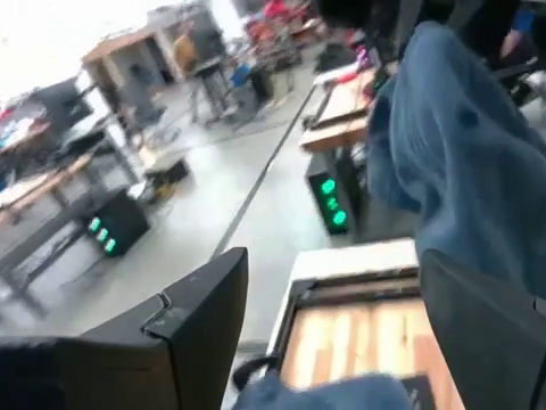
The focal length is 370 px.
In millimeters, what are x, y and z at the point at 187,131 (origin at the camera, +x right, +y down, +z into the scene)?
(-1413, -1221, 6285)

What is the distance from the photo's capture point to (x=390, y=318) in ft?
2.263

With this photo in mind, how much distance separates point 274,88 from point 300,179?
2.641m

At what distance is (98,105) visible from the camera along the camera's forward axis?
4302 mm

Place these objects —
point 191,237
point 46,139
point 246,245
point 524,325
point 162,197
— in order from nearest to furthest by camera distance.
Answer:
point 524,325 < point 246,245 < point 191,237 < point 46,139 < point 162,197

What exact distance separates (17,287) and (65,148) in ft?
4.829

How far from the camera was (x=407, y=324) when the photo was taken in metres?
0.664

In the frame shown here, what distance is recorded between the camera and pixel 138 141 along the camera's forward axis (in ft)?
17.551

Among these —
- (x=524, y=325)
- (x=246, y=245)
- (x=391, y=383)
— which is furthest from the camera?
(x=246, y=245)

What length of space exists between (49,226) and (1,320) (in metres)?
0.903

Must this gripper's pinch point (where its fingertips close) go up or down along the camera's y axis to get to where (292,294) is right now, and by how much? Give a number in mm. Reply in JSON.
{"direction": "down", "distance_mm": 183}

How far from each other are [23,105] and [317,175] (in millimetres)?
3840

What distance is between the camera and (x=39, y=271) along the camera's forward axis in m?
3.458

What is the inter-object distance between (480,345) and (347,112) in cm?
190.9

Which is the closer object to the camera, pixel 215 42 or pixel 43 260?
pixel 43 260

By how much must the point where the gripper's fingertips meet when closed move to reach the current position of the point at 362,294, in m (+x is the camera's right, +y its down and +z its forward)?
(0.168, 0.167, 0.648)

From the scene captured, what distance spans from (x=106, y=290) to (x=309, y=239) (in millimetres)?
1824

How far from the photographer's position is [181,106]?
241.15 inches

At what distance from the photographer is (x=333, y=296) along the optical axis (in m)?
0.782

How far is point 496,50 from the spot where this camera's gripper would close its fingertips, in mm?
214

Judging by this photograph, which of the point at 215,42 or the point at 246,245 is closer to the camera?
the point at 246,245

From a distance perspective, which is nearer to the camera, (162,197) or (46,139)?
(46,139)

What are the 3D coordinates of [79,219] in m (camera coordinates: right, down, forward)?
(-1.797, 0.133, 3.578)

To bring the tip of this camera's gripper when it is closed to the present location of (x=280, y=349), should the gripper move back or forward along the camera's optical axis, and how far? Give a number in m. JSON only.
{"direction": "forward", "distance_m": 0.611}

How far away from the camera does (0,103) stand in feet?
14.743

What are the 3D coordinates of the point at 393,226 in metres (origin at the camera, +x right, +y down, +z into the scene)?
(0.732, 0.128, 2.190)

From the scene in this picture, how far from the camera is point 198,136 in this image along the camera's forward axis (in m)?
6.063
